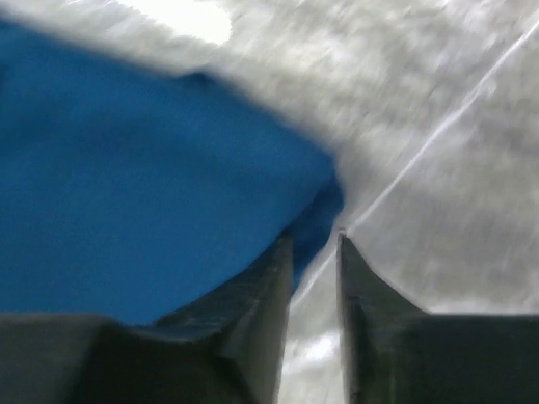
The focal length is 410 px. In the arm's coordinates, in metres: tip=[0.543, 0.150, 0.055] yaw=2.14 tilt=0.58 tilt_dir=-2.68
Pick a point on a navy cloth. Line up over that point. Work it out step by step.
Navy cloth: pixel (140, 186)
Going straight down, the gripper lands at: (312, 224)
Gap right in the picture ≈ -0.066 m
Gap up in the picture ≈ 0.019 m
Picture right, in the arm's axes = (cos(yaw), sin(yaw)) = (cos(2.14), sin(2.14)) = (-0.539, 0.842)
Picture up, in the arm's axes = (-sin(yaw), cos(yaw)) = (-0.842, -0.539)
Move = gap right × picture right + gap up × picture up = -0.066 × (-0.539, 0.842) + 0.019 × (-0.842, -0.539) = (0.020, -0.066) m
New position = tip + move = (0.543, 0.150) + (0.020, -0.066) = (0.563, 0.084) m
Length of the move = √(0.020² + (-0.066)²) = 0.069 m
Lined up to begin with (within 0.02 m)? 0.069 ≥ 0.02, so no
